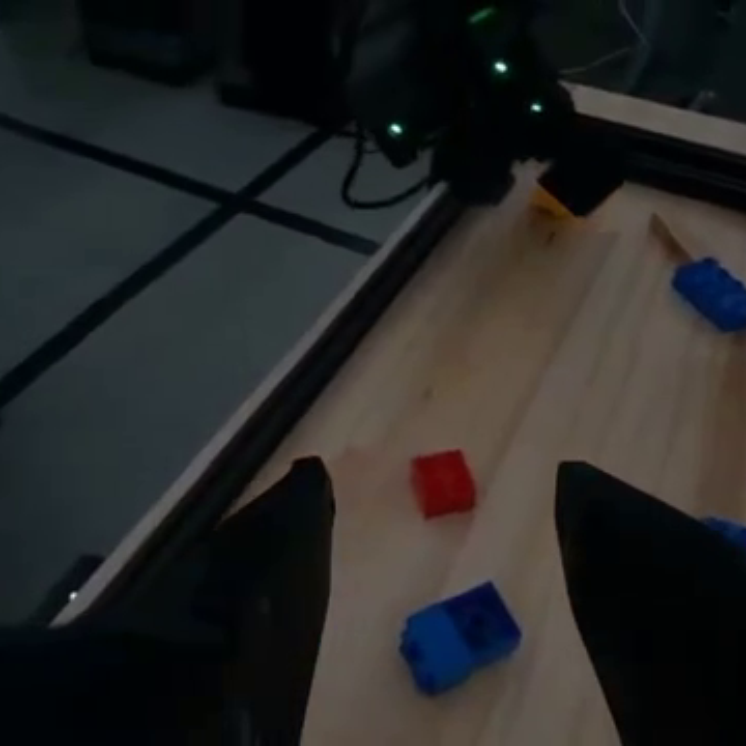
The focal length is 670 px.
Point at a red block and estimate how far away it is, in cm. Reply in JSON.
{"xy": [440, 473], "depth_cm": 39.8}
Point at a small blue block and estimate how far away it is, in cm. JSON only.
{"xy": [715, 293], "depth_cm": 52.4}
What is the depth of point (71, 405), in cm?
152.3
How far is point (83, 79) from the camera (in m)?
2.624
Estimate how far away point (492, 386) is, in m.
0.474
